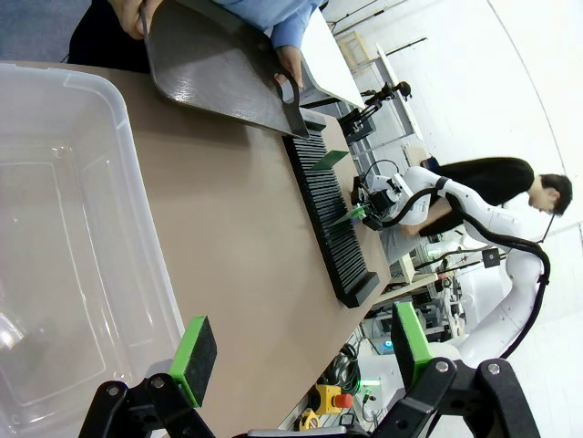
**Question:** If I'm looking through this camera, how far away is the spot at pixel (172,129)?
A: 11.0 in
B: 18.4 in
**Answer:** B: 18.4 in

**Question:** Estimate how far from the lens the spot at pixel (197,328) is.
A: 4.9 in
B: 2.9 in
**Answer:** A: 4.9 in

**Question:** Distance of the spot at pixel (440,145) from the lens?
A: 35.2 in
B: 69.1 in
C: 266.2 in
D: 135.6 in
**Answer:** D: 135.6 in

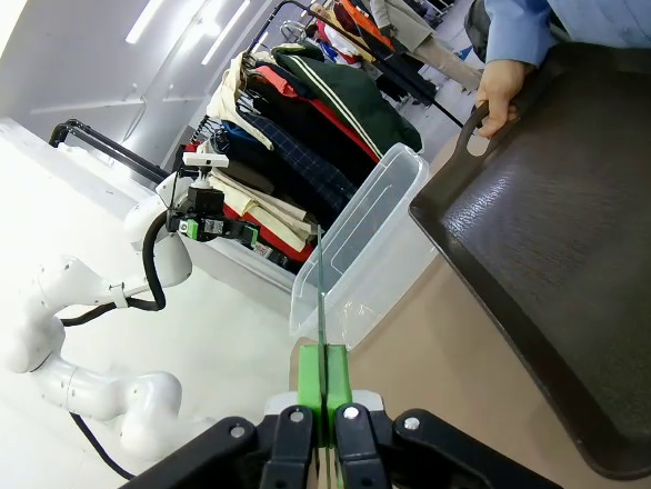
**Question:** If I'm looking through this camera, how far away is the tray seen at (540,260)?
A: 6.4 in
B: 12.0 in
C: 22.5 in
**Answer:** B: 12.0 in

**Question:** Estimate how far from the lens the spot at pixel (322,417) is.
A: 9.6 in
B: 4.5 in
C: 2.1 in
D: 1.0 in
**Answer:** B: 4.5 in

**Question:** Distance of the spot at pixel (541,220) from the lens?
A: 12.9 in
B: 21.9 in
C: 37.0 in
D: 62.8 in
**Answer:** A: 12.9 in

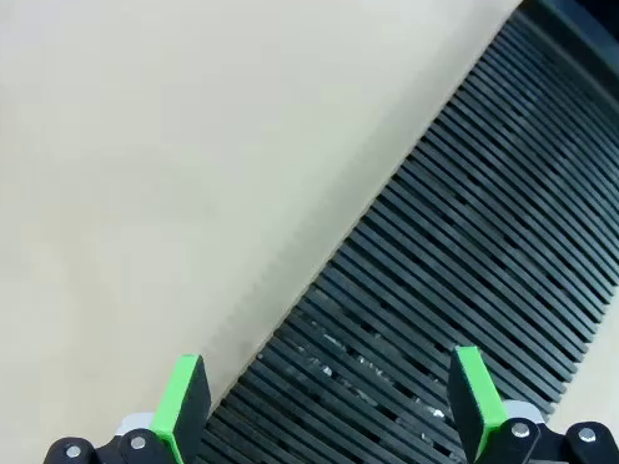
**Question:** If I'm looking through this camera, how far away is the rack seen at (483,237)?
A: 10.0 in
B: 4.6 in
**Answer:** A: 10.0 in

**Question:** Estimate how far from the lens the spot at pixel (507,109) is.
A: 10.5 in
B: 17.0 in
**Answer:** A: 10.5 in

**Question:** Distance of the spot at pixel (419,401) from the lens?
A: 6.2 in
B: 9.2 in
**Answer:** B: 9.2 in

